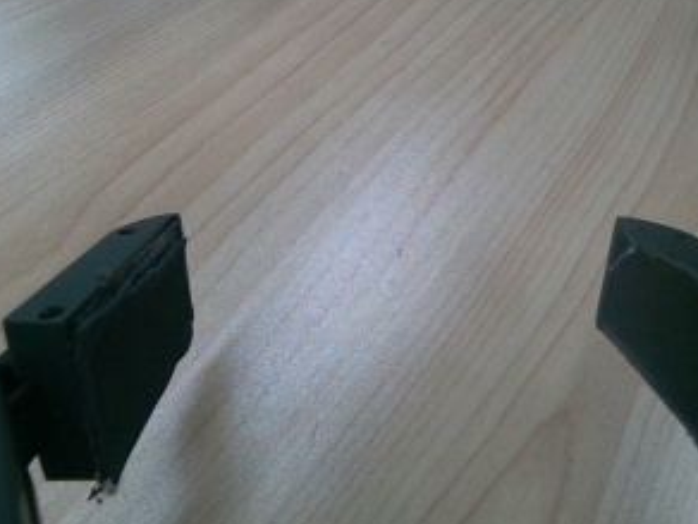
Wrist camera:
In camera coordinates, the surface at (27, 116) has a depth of 15.5 cm.
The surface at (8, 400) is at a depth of 6.4 cm.
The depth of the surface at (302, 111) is 16.2 cm.
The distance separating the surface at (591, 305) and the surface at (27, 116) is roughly 16.9 cm.
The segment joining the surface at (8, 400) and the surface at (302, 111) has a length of 12.0 cm.
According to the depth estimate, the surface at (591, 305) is 13.3 cm from the camera.
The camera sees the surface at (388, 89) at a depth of 16.8 cm.
